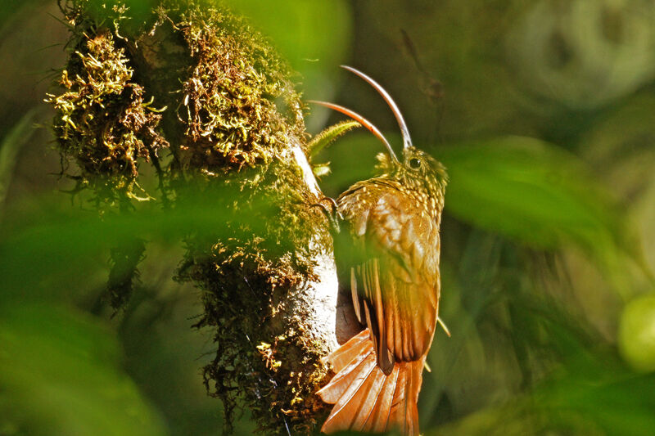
<question>How far away from the viewer does the green leaf seen at (530, 194) sit? A rough figure will do.</question>
<answer>Roughly 18 inches.</answer>
<question>How far away from the viewer does the surface at (54, 238) sit? A rough figure will do.</question>
<answer>Roughly 18 inches.</answer>
<question>How far away from the viewer does the surface at (96, 357) sit? A rough figure will do.</question>
<answer>Roughly 18 inches.</answer>
<question>How far away from the viewer does the surface at (307, 19) sit? A rough figure will do.</question>
<answer>Roughly 19 inches.</answer>
<question>How far away from the viewer does the surface at (516, 208) sit? A rough figure will do.</question>
<answer>Roughly 18 inches.</answer>
<question>Between the surface at (307, 19) and the green leaf seen at (530, 194), what's the distance? A rough figure will do.</question>
<answer>That's roughly 5 inches.</answer>
